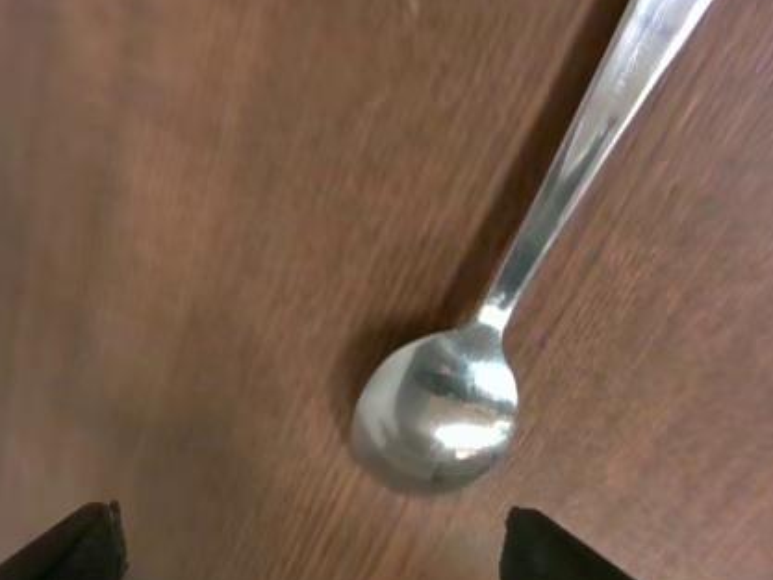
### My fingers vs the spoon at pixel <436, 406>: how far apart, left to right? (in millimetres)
Approximately 35 mm right.

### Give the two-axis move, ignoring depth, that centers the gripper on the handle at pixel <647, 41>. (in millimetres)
75 mm right and 71 mm up in the tool frame.

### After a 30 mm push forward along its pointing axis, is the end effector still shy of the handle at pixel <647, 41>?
Yes

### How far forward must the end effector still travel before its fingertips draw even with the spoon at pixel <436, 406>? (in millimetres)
Looks like 66 mm.

